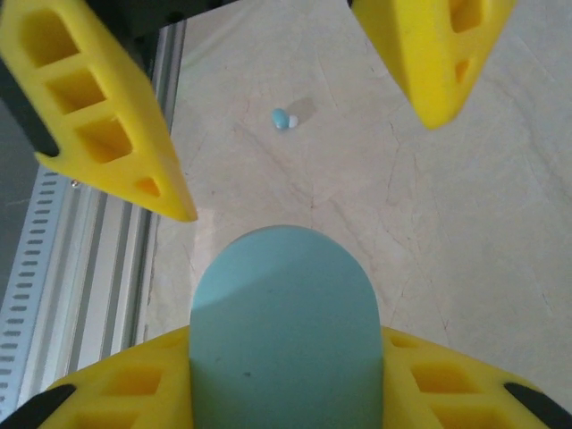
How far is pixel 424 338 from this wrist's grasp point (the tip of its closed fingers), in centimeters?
22.3

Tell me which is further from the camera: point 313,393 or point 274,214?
point 274,214

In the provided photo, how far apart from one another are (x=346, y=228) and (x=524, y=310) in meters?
0.15

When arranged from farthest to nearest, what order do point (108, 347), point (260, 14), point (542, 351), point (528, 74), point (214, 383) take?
1. point (260, 14)
2. point (528, 74)
3. point (108, 347)
4. point (542, 351)
5. point (214, 383)

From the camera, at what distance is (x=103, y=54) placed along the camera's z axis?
78mm

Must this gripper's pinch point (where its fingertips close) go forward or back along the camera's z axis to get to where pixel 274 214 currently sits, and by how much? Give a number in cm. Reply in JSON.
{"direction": "forward", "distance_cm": 23.5}

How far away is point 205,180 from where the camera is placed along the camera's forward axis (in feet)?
1.15

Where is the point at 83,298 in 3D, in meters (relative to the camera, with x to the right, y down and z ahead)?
(-0.186, 0.078, 0.326)

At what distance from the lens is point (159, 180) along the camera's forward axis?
8.8cm

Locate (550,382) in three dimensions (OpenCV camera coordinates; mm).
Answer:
(196, 122, 254)

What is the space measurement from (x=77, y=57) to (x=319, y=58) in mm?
346

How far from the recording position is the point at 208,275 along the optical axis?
0.07m

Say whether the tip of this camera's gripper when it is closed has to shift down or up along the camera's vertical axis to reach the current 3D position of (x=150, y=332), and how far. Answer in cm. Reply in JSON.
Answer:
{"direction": "down", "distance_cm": 6.8}

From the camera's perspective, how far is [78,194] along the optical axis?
36.5cm

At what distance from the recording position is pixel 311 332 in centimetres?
6.9

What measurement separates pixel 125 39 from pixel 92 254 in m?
0.29

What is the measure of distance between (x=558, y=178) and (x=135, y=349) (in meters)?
0.36

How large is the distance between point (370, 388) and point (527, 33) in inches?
17.08

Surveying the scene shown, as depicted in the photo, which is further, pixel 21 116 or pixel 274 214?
pixel 274 214

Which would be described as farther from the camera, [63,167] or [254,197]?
[254,197]

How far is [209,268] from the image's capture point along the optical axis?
0.236 feet

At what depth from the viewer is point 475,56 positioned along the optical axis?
0.09m

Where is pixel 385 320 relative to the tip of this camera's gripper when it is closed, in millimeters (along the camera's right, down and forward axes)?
(83, 50, 191)

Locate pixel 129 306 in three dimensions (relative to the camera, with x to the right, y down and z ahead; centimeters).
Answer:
(-13.9, 8.2, 31.7)

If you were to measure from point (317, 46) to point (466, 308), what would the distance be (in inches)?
11.94

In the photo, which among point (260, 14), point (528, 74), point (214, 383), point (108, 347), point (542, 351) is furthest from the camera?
point (260, 14)

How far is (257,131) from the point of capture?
1.185 feet
